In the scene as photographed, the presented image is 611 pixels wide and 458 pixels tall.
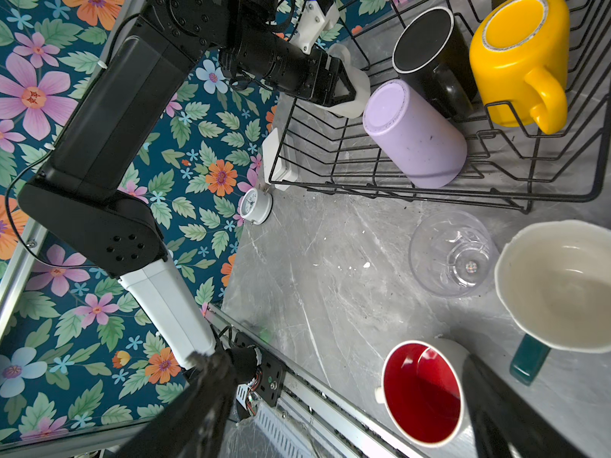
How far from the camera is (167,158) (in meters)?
0.759

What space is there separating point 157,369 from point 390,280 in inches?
28.09

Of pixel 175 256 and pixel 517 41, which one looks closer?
pixel 517 41

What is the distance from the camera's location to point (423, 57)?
274 millimetres

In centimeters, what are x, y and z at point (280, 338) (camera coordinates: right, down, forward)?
(-4.4, 20.9, 54.4)

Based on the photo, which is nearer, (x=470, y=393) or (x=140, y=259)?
(x=470, y=393)

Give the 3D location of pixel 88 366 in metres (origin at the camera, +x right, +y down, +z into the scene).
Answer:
(-0.494, 0.297, 0.696)

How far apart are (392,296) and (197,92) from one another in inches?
29.93

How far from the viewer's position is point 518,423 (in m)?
0.057

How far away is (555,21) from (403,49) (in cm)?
15.7

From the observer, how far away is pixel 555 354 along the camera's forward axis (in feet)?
0.721

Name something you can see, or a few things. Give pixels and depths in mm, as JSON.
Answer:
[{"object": "dark green mug", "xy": [573, 285], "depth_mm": 219}]

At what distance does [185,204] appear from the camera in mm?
791

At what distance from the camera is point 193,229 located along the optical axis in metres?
0.809

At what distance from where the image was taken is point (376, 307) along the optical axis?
1.274ft

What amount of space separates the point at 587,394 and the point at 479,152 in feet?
0.880

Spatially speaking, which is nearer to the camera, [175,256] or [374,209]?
[374,209]

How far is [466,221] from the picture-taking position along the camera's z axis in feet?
0.977
